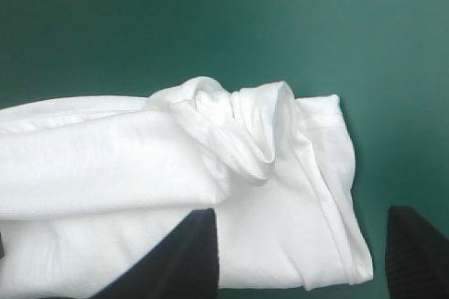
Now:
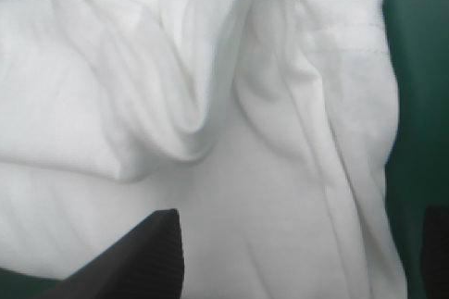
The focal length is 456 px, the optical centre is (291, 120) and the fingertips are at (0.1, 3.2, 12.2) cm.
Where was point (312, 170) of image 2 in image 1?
[312, 194]
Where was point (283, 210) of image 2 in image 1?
[298, 218]
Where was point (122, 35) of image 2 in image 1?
[219, 126]
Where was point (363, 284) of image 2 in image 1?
[348, 255]
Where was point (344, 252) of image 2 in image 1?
[336, 237]
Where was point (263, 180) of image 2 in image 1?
[284, 204]
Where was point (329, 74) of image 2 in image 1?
[315, 141]
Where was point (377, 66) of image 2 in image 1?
[341, 134]
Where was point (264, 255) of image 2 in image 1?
[289, 248]
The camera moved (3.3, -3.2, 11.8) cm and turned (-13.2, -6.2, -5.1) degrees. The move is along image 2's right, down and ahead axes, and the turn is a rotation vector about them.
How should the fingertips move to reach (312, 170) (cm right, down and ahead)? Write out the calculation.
In image 1: (312, 194)
Lens distortion: small
Corrected for the turn = (312, 194) rotated by (13.2, 6.2, 5.1) degrees = (360, 92)
Parallax in y = 92 - 170 = -78 px
Pixels from centre = 92 - 120 = -28 px
Depth = (focal length * move down - pixels from centre * move ahead) / parallax = (456 * (-3.2) - (-28) * 11.8) / (-78) = (-1459.2 - (-330.4)) / (-78) = -1128.8 / (-78) = 14.5 cm
Right of the camera = (x - centre x) * depth / focal length = (312 - 291) * 14.5 / 456 = 0.7 cm
Down from the camera = (y - centre y) * depth / focal length = (170 - 120) * 14.5 / 456 = 1.6 cm
From the fingertips = (right, down, depth) - fingertips = (0.7, 1.6, 14.5) - (0.1, 3.2, 12.2) = (0.6, -1.6, 2.3) cm
Is that point where the fingertips would close? no
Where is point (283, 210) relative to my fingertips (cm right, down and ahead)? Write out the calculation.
In image 1: (298, 218)
Lens distortion: small
Corrected for the turn = (298, 218) rotated by (13.2, 6.2, 5.1) degrees = (343, 114)
Parallax in y = 114 - 210 = -96 px
Pixels from centre = 114 - 120 = -6 px
Depth = (focal length * move down - pixels from centre * move ahead) / parallax = (456 * (-3.2) - (-6) * 11.8) / (-96) = (-1459.2 - (-70.8)) / (-96) = -1388.4 / (-96) = 14.5 cm
Right of the camera = (x - centre x) * depth / focal length = (283 - 291) * 14.5 / 456 = -0.3 cm
Down from the camera = (y - centre y) * depth / focal length = (210 - 120) * 14.5 / 456 = 2.9 cm
From the fingertips = (right, down, depth) - fingertips = (-0.3, 2.9, 14.5) - (0.1, 3.2, 12.2) = (-0.4, -0.3, 2.3) cm
Is that point where the fingertips would close? no
